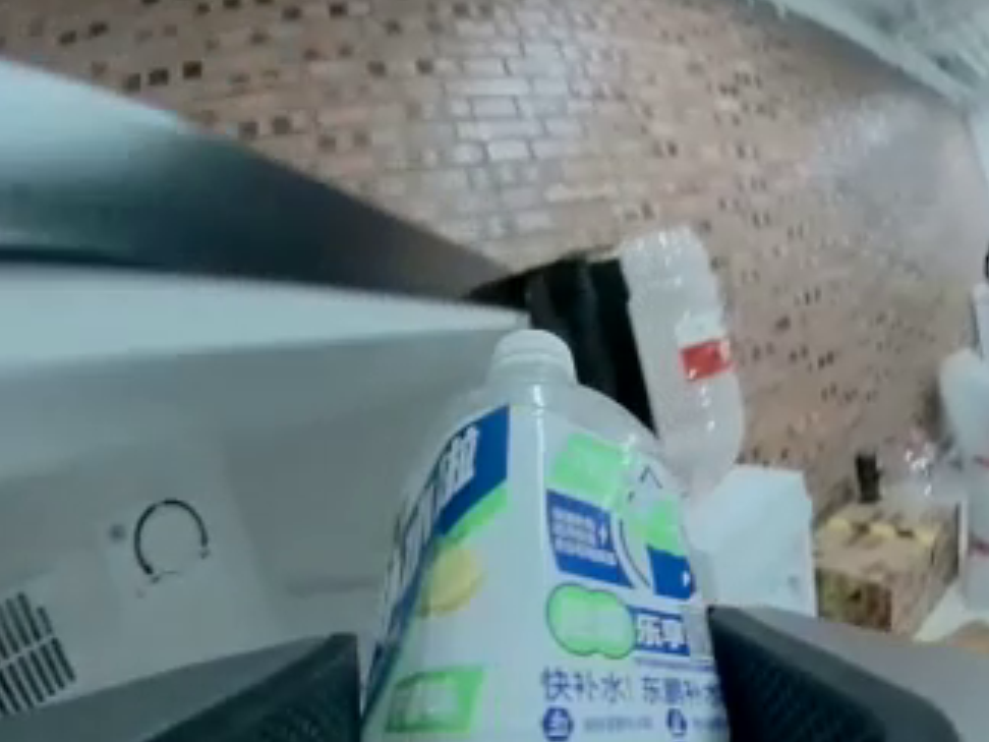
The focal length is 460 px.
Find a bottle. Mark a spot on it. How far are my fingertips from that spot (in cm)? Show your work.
Where the fingertips would meet: at (559, 607), depth ≈ 11.0 cm
Bottle: at (679, 325), depth ≈ 72.3 cm
Ahead = object depth - fingertip depth = 72.3 - 11.0 = 61.3 cm
Right of the fingertips ≈ 23.7 cm
Down from the fingertips ≈ -16.6 cm
Distance = √(ahead² + right² + down²) = √(61.3² + 23.7² + (-16.6)²) = 67.8 cm
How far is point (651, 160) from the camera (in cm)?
125.0
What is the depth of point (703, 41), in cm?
137.4
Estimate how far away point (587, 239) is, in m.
1.15
